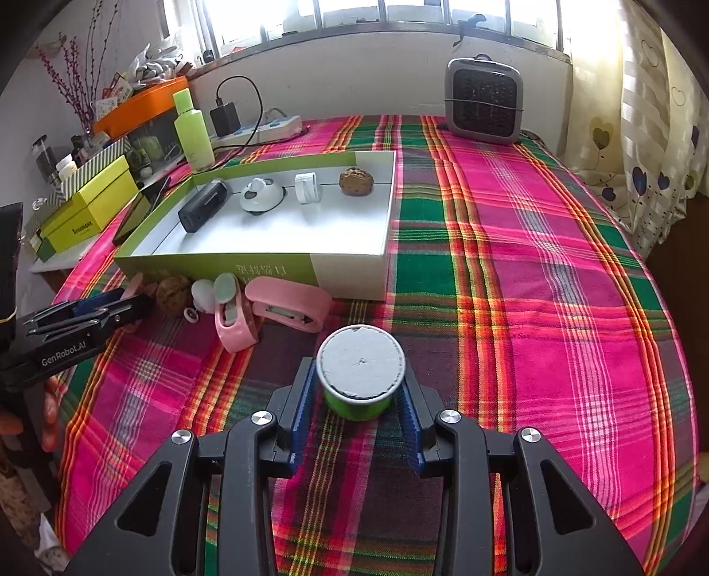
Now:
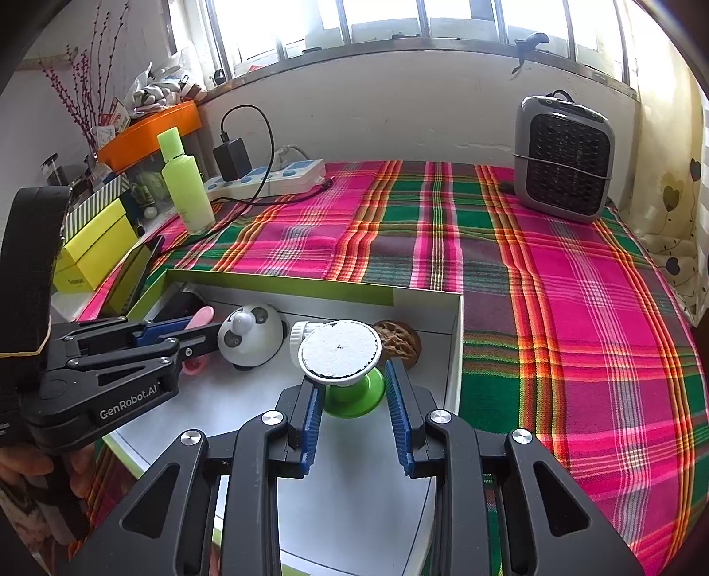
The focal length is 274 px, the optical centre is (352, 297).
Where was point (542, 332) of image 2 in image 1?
[457, 183]
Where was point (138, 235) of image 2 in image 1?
[138, 187]
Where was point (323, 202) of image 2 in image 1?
[303, 140]
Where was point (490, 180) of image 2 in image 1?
[431, 123]
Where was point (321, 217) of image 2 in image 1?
[302, 147]
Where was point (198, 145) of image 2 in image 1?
hidden
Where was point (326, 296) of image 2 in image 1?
[315, 165]
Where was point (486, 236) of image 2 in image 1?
[422, 148]
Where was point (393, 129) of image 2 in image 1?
[355, 94]
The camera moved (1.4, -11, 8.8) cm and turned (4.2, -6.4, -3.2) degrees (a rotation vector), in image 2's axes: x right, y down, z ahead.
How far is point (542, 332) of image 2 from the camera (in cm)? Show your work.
In image 1: (457, 183)
Lens distortion: too large to triangulate
Depth by eye ≈ 14.3 cm
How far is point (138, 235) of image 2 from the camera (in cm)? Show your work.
In image 1: (138, 187)
Lens distortion: too large to triangulate
Depth by eye ≈ 40.3 cm
